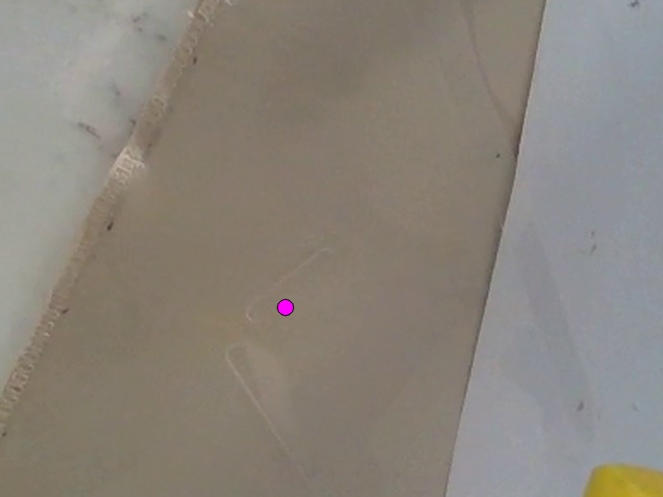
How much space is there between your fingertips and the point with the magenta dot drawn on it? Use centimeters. 4.7 cm
